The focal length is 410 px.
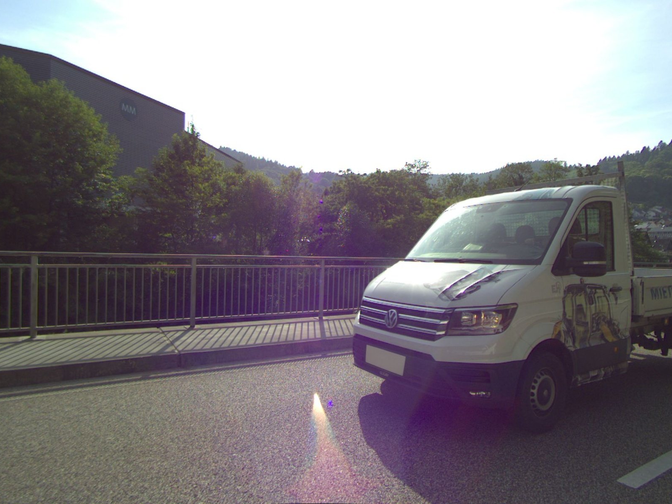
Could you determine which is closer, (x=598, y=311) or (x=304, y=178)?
(x=598, y=311)

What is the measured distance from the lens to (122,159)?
3790 cm

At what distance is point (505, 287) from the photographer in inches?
165

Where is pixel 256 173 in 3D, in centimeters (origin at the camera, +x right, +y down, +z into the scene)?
(-608, -576, 3135)

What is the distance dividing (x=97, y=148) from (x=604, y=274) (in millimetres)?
28753

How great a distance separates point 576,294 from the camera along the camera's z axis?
4.07 meters

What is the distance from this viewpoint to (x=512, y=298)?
4094mm

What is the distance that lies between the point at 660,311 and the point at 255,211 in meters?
27.1

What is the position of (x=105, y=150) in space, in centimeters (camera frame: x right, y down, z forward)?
(-1558, -655, 2732)

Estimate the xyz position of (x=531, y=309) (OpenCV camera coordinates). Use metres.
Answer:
(1.92, 0.54, 4.14)

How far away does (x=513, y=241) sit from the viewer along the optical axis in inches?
254

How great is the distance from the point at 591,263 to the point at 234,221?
96.6ft

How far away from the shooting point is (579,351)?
4.12 metres

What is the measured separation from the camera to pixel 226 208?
30.9 meters

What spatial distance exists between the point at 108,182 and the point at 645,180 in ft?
97.5

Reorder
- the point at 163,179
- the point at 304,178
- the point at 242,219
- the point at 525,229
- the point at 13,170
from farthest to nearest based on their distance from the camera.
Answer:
1. the point at 304,178
2. the point at 242,219
3. the point at 163,179
4. the point at 13,170
5. the point at 525,229

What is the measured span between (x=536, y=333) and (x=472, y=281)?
84 centimetres

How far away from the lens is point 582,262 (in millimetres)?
4237

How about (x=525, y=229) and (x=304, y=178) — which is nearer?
(x=525, y=229)

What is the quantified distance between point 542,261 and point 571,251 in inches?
15.5

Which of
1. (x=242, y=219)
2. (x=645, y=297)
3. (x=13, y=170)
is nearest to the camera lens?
(x=645, y=297)

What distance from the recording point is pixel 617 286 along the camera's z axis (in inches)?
176
